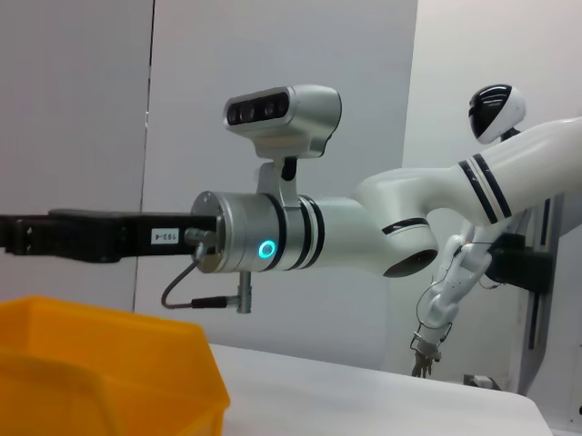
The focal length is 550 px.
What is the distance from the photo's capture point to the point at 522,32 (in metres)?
2.434

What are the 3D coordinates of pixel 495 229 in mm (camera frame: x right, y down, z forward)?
(728, 31, 1937)

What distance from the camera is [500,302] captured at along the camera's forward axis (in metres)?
2.444

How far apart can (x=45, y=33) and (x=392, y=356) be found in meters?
2.302

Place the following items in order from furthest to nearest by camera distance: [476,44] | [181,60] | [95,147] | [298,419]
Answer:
1. [476,44]
2. [181,60]
3. [95,147]
4. [298,419]

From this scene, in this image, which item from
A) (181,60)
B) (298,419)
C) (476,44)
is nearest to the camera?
(298,419)

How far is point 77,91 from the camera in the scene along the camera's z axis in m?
0.723

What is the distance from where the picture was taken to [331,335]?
0.859 m

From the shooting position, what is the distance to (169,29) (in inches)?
34.55

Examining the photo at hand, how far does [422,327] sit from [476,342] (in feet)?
1.711

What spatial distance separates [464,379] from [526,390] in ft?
1.387

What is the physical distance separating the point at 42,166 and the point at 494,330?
7.304 feet

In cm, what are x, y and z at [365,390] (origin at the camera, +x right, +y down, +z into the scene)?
(10.3, 21.9, 71.7)

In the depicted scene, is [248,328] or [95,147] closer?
[95,147]

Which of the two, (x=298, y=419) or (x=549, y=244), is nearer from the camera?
(x=298, y=419)

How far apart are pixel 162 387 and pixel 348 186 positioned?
0.446 meters

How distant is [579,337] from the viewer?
1.922m

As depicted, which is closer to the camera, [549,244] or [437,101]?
[549,244]

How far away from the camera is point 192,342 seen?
0.489m

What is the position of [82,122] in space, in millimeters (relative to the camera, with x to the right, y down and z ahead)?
(-268, -130, 738)

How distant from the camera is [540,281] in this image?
197.1cm

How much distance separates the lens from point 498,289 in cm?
244.3

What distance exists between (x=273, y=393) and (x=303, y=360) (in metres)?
0.149
